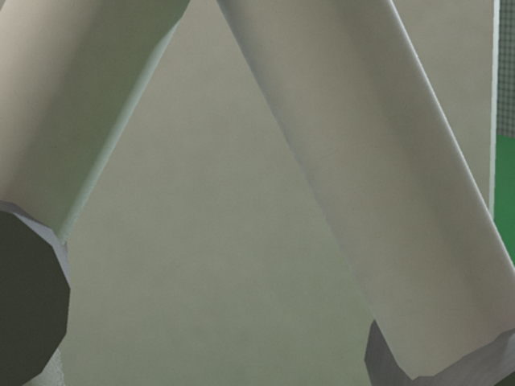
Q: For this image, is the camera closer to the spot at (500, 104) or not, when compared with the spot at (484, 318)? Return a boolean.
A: false
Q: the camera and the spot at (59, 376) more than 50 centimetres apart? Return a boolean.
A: false
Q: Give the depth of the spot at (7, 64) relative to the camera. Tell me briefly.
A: It's 25.9 centimetres away.
